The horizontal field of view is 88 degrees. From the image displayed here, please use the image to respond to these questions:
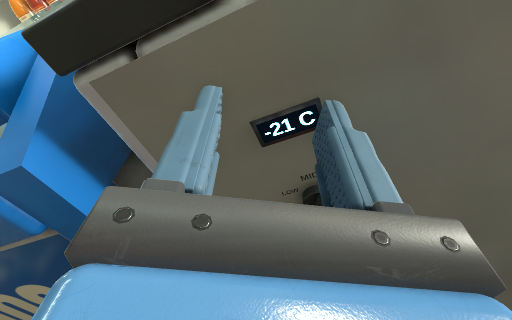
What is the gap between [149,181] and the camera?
0.264 ft

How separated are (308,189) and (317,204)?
0.056 feet

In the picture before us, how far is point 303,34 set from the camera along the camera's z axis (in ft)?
0.567

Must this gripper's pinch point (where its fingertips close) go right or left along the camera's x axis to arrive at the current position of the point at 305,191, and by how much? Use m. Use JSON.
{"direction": "right", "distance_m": 0.040}

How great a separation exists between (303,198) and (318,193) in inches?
0.64

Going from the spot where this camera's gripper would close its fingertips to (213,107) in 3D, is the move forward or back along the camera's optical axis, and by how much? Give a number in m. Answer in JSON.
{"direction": "back", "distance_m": 0.028}

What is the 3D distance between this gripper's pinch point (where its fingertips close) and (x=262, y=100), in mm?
56

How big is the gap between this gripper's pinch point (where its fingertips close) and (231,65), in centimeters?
6.0

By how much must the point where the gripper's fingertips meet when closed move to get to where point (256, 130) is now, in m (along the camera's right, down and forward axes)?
(-0.008, 0.001, 0.068)

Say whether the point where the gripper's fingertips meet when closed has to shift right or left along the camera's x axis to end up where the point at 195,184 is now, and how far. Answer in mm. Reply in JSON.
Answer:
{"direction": "left", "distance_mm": 27}

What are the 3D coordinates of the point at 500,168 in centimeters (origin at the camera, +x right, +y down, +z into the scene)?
(22.3, 0.8, 24.3)

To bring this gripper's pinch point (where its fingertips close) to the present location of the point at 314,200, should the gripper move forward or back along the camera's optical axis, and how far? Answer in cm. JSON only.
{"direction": "forward", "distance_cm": 10.6}

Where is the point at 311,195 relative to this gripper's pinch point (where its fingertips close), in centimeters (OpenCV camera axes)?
(4.5, 5.9, 10.1)

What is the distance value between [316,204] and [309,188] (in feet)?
0.054

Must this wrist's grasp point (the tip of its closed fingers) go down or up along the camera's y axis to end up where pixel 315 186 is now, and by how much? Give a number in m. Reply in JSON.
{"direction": "down", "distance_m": 0.051}

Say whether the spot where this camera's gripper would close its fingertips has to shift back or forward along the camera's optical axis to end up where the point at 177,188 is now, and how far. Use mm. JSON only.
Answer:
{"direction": "back", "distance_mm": 71}

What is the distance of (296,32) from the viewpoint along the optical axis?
17.2 cm

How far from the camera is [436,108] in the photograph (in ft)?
0.673

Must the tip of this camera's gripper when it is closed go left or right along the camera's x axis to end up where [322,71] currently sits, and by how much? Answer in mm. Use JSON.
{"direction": "right", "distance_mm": 39}

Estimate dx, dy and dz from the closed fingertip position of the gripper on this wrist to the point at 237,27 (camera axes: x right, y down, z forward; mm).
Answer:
(-20, -60, 19)
